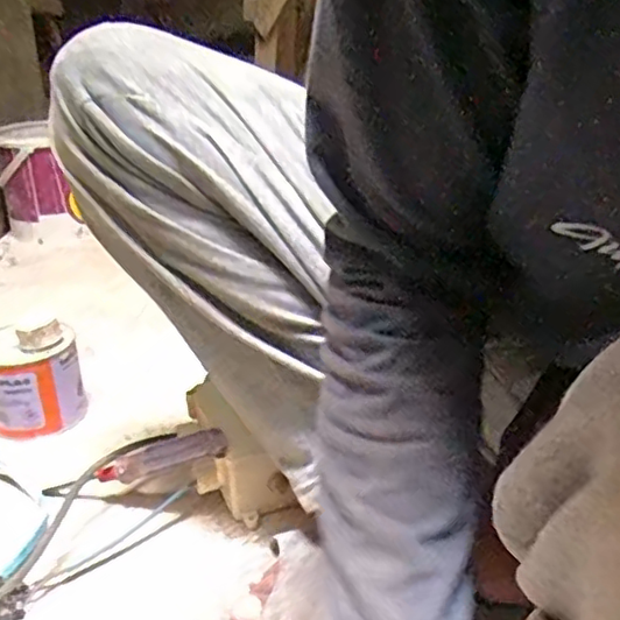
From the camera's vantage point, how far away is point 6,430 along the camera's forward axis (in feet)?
2.44

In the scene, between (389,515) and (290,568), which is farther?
(290,568)

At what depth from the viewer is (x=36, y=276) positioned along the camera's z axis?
1.26 metres

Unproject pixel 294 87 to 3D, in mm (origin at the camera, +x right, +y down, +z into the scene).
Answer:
(-10, -145, 461)

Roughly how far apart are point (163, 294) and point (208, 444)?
14.8cm

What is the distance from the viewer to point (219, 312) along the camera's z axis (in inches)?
18.24

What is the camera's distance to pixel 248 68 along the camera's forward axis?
1.544 feet

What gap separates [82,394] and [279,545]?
1.093 ft

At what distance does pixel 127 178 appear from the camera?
462 mm

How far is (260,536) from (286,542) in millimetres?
72

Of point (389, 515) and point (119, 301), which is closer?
point (389, 515)

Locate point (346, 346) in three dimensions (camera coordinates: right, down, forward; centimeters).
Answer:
(1.8, 1.8, 34.0)

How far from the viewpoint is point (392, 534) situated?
0.30m

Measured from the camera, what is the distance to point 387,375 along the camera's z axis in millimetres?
319

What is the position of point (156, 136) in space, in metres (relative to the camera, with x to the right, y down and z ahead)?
(-0.094, -0.107, 0.436)

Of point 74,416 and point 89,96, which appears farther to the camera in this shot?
point 74,416

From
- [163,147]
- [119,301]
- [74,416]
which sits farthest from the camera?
[119,301]

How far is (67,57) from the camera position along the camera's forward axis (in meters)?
0.45

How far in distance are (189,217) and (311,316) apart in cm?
10.1

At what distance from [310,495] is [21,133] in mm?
1099

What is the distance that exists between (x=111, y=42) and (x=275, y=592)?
15.15 inches

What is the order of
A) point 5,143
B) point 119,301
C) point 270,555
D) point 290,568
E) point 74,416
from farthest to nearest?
point 5,143
point 119,301
point 74,416
point 270,555
point 290,568

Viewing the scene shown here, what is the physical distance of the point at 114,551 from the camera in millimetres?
581
